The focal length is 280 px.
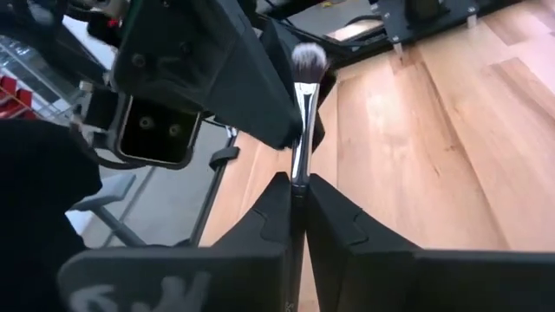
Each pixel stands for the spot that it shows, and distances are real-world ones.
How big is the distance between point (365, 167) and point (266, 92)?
26.8cm

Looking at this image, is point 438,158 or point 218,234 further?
point 218,234

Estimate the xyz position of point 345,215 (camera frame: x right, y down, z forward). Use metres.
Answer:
(0.018, 0.015, 0.072)

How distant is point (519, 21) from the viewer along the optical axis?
0.383 metres

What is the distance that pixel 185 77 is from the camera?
11.4 cm

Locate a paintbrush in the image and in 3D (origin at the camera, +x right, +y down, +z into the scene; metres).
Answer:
(303, 113), at (0.009, -0.015, 0.095)

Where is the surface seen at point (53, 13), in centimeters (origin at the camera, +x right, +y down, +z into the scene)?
(-8.8, -5.7, 11.0)

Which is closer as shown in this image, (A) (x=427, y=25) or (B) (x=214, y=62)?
(B) (x=214, y=62)

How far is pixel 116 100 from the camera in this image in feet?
0.503

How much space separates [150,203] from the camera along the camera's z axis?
2147mm

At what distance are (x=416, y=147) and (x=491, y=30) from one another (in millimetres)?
239

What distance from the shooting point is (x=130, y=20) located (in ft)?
0.356

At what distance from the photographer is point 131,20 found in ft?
0.348

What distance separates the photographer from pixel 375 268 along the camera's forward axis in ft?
0.160

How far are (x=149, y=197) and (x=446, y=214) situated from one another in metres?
2.294

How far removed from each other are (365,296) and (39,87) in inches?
254.55

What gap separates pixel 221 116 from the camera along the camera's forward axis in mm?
107

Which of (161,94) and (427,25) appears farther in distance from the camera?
(427,25)
